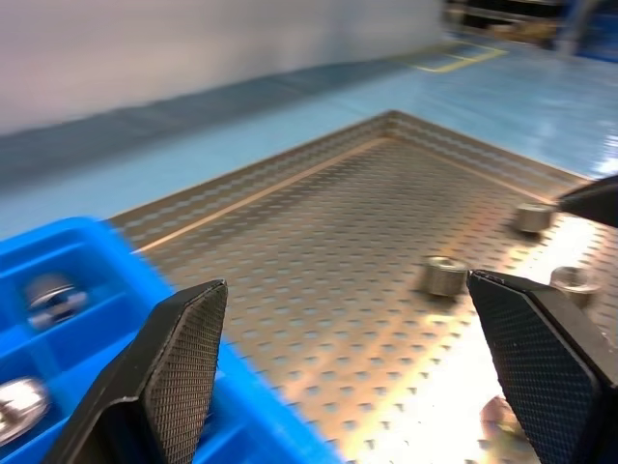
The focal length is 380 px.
[request] what depth is the spot at (564, 343) at
(Unit: centimetres) Write numbers in words.
[reply] seven centimetres
[request] what depth is the spot at (351, 139) at
(Unit: centimetres) Write numbers in words.
[reply] forty-six centimetres
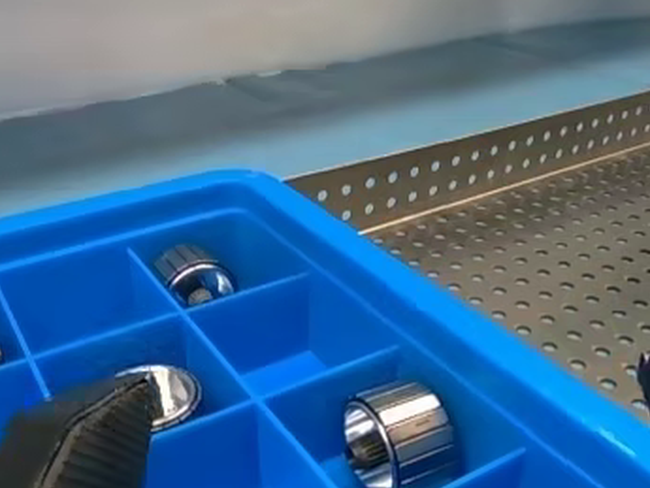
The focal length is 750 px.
[request] what depth is the spot at (500, 451) at
(Unit: centimetres) Write numbers in words.
[reply] nineteen centimetres
[request] what depth is the spot at (375, 211) at
(Unit: centimetres) Write numbers in words.
[reply] forty centimetres
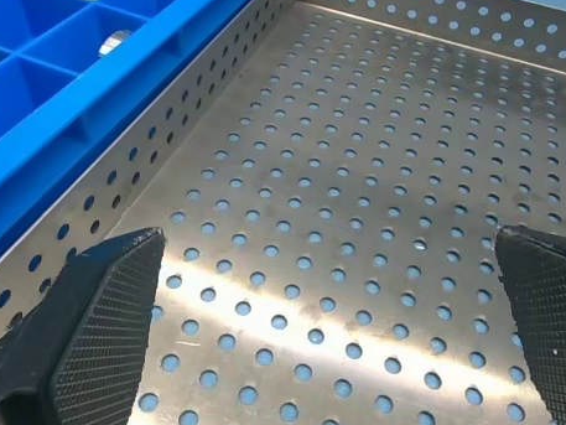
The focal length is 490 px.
[request] what depth is the spot at (138, 6) at
(Unit: centimetres) Write numbers in words.
[reply] thirty centimetres
[request] what depth is the spot at (181, 46) at
(Unit: centimetres) Write numbers in words.
[reply] twenty-six centimetres
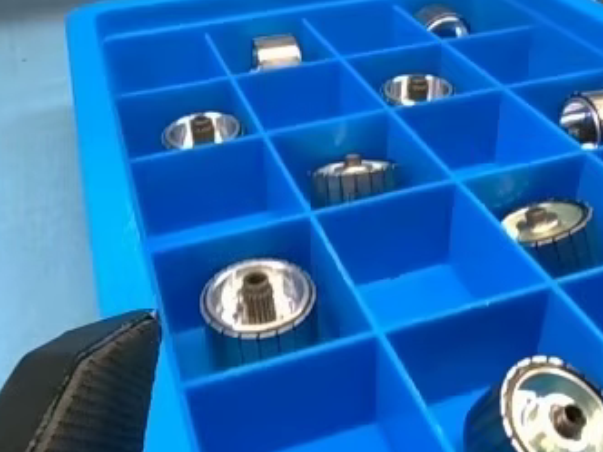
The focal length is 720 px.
[request] what depth is the spot at (420, 204) at
(Unit: centimetres) Write numbers in words.
[reply] twenty-three centimetres
[request] what depth is the spot at (322, 182) at
(Unit: centimetres) Write numbers in words.
[reply] twenty-six centimetres
